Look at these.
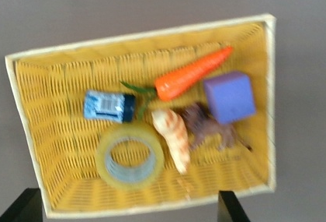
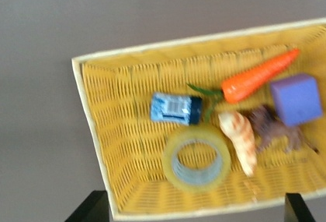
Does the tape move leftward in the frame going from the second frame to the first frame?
Yes.
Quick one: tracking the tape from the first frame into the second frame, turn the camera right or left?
Right.
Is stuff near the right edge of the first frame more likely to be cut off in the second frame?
Yes.
